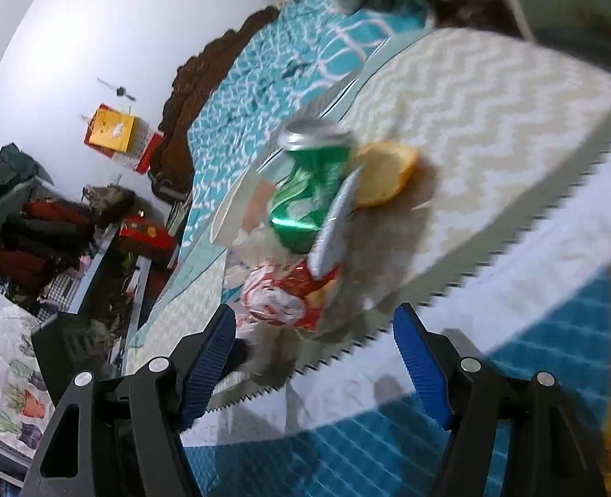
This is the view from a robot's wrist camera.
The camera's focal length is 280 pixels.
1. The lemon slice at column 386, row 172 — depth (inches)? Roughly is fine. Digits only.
8
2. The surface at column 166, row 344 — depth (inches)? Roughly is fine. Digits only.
20
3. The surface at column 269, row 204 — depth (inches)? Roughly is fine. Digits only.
9
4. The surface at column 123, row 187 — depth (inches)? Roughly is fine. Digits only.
75
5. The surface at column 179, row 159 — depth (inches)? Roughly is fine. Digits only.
78
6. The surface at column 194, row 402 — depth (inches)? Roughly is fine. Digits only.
3
